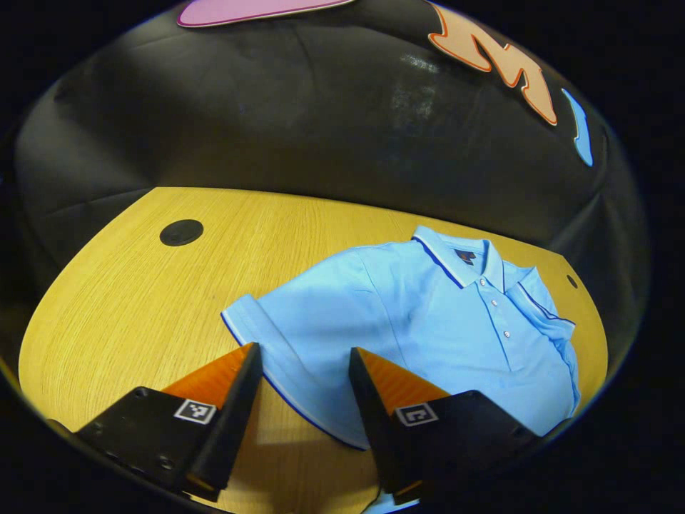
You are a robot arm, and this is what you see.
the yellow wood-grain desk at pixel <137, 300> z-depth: 13 cm
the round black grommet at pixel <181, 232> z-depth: 21 cm
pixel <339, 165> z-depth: 29 cm
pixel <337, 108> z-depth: 23 cm
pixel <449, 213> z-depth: 36 cm
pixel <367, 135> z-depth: 26 cm
